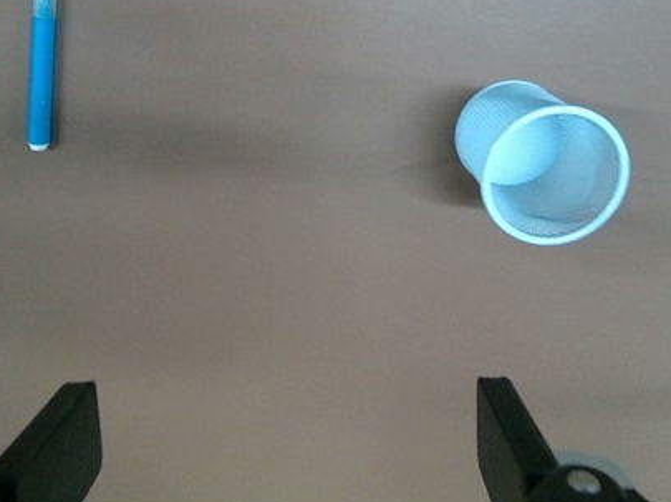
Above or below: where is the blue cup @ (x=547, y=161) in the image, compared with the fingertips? above
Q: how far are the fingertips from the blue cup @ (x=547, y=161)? 14.2 in
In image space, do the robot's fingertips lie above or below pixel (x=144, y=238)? below
